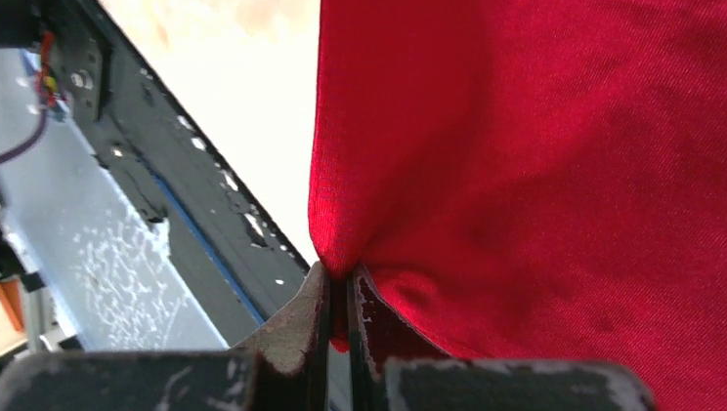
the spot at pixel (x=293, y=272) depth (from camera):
23.2cm
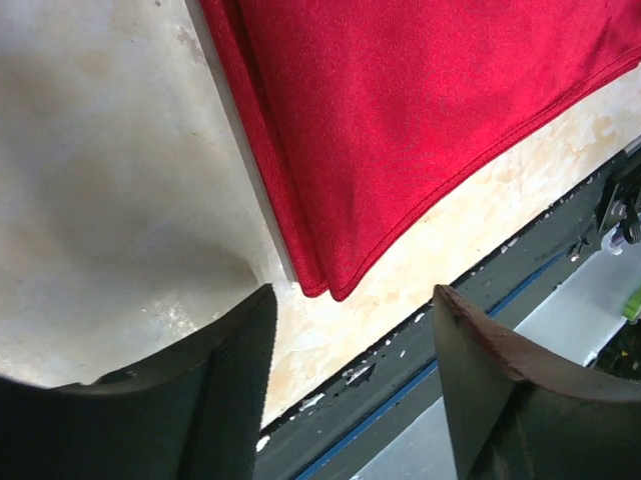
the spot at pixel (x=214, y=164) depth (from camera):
12.1cm
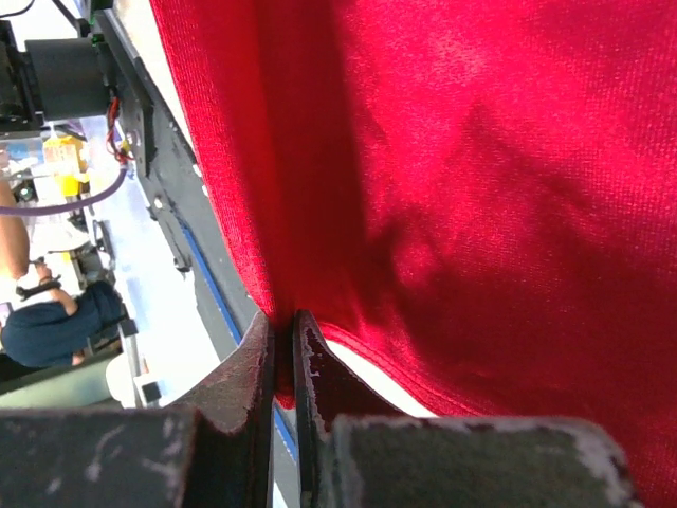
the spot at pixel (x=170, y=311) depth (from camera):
44.0cm
